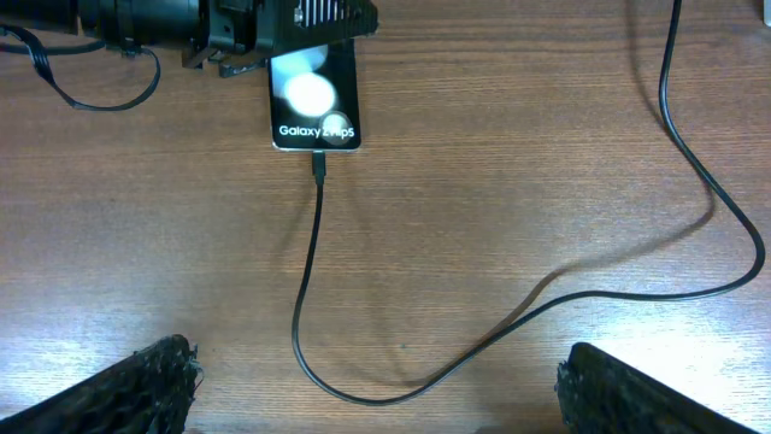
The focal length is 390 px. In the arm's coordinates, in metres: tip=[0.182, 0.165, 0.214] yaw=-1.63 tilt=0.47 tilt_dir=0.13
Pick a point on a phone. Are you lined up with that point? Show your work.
Phone: pixel (315, 92)
Going straight down, the gripper lands at: (408, 268)
Offset right in the picture ~ -0.078 m
Offset up in the picture ~ 0.145 m
Picture right, in the arm's axes = (cos(yaw), sin(yaw)) = (cos(-1.63), sin(-1.63)) = (-0.059, -0.998)
Picture up, in the arm's axes = (-sin(yaw), cos(yaw)) = (0.998, -0.059)
Move = offset right * picture right + offset up * picture up = -0.078 * (-0.059, -0.998) + 0.145 * (0.998, -0.059) = (0.149, 0.069) m
New position = tip + move = (0.182, 0.165) + (0.149, 0.069) = (0.331, 0.234) m
Length of the move = sqrt(0.149**2 + 0.069**2) = 0.164 m
Lined up (within 0.02 m)? 0.164 >= 0.02, so no
